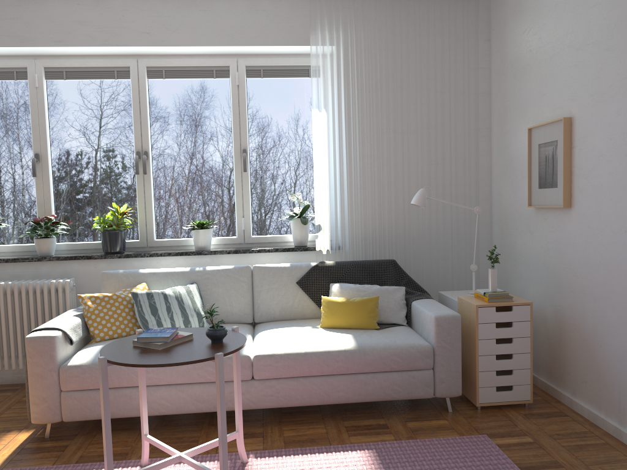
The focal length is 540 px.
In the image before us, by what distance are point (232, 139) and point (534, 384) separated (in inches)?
113

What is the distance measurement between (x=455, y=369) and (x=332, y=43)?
2457mm

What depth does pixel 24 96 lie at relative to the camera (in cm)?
415

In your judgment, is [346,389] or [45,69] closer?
[346,389]

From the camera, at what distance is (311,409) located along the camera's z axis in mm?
3341

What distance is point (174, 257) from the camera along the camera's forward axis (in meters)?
4.09

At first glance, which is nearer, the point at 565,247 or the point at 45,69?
the point at 565,247

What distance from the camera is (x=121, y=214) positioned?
161 inches

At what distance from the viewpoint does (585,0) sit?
298cm

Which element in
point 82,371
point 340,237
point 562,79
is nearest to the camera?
point 82,371

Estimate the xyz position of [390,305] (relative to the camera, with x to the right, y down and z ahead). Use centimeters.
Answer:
(51, 40, 357)

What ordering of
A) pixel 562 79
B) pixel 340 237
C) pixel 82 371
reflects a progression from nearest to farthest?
1. pixel 82 371
2. pixel 562 79
3. pixel 340 237

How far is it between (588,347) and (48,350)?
2992 millimetres

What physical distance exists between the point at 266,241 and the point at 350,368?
5.17 feet

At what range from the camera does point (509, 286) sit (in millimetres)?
4030

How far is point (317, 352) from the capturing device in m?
3.09

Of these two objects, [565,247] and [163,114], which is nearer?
[565,247]

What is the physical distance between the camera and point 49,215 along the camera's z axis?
13.7 feet

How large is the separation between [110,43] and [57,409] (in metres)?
2.55

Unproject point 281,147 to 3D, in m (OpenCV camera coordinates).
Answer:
(-0.25, -0.78, 4.36)

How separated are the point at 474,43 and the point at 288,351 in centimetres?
272

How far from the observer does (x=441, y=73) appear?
13.4ft

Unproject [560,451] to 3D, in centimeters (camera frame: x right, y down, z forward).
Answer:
(123, 103, 270)
